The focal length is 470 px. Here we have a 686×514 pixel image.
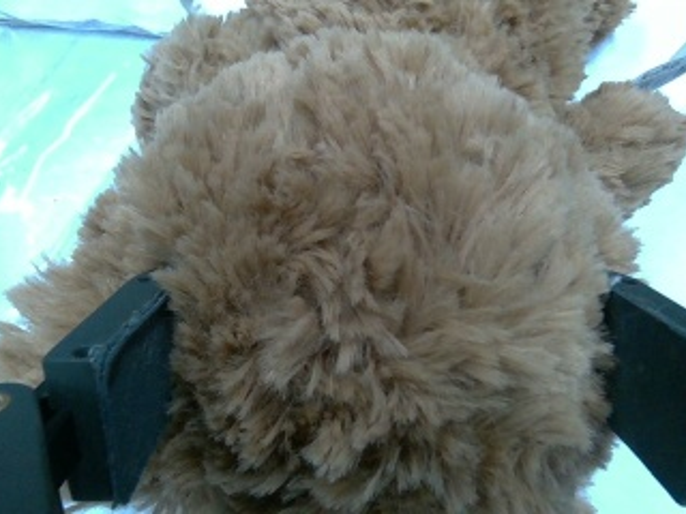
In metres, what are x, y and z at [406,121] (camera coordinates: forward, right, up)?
(0.077, 0.010, 0.023)

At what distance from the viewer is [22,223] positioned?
9.65 inches

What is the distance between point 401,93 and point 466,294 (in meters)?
0.037

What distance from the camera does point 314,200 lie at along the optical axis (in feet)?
0.243

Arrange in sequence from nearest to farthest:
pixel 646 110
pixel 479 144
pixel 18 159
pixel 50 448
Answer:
pixel 50 448 < pixel 479 144 < pixel 646 110 < pixel 18 159

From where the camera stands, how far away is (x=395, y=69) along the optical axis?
0.279ft

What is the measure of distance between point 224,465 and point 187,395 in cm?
1.3

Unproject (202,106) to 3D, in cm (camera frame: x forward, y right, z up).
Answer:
(8.5, -2.6, 2.8)

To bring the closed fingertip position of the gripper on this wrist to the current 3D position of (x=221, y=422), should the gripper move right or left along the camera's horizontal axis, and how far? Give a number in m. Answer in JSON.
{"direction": "left", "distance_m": 0.027}

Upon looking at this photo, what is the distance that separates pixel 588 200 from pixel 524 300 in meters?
0.030

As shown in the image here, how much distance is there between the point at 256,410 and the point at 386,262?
30mm

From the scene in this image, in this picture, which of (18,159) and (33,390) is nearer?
(33,390)

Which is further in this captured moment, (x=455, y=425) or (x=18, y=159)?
(x=18, y=159)

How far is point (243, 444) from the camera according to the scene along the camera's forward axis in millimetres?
70

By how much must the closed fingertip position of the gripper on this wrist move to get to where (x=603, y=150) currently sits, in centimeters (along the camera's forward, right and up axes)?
(3.1, 7.2, 4.0)

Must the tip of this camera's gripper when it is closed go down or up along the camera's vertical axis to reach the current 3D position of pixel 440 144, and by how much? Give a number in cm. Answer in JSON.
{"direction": "up", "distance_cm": 2.6}

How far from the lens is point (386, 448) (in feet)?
0.223

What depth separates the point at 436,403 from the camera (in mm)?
68

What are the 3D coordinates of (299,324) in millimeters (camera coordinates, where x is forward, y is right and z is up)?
(71, -7, -10)

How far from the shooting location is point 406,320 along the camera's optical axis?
70 mm

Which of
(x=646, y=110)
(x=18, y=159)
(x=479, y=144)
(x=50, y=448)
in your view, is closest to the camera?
(x=50, y=448)

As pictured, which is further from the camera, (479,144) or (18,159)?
(18,159)

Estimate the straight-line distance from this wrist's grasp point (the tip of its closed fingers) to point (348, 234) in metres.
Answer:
0.043

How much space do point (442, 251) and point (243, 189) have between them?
33 mm

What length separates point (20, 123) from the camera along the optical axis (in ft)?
0.937

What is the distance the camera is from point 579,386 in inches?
3.00
